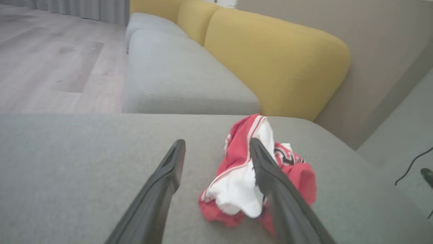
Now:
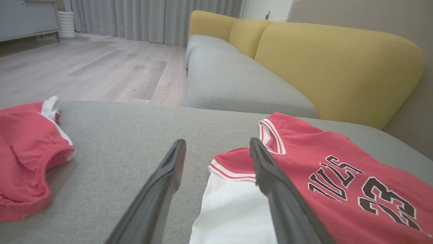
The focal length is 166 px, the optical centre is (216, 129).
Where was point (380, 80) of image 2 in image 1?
[313, 76]
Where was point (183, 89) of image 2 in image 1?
[124, 78]
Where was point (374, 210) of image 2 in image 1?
hidden
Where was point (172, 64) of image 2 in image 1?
[111, 46]
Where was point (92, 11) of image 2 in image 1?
out of view
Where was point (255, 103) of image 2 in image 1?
[201, 100]
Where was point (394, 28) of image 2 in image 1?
[327, 25]
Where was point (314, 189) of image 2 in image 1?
hidden
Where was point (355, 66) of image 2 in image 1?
[293, 62]
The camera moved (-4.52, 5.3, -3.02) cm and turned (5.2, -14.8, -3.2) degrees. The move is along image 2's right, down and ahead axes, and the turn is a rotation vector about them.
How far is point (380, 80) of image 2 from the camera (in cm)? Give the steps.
Match in image 1: (313, 76)
Lens distortion: too large to triangulate
Depth ~ 60.0 cm
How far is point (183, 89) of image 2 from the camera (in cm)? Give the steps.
Match in image 1: (124, 78)
Lens distortion: small
With the camera's turn undone = (124, 78) rotated by (-5.2, 14.8, 3.2) degrees = (178, 95)
Disparity in y = 95 - 89 = 6 px, too small to triangulate
Depth ~ 151.9 cm
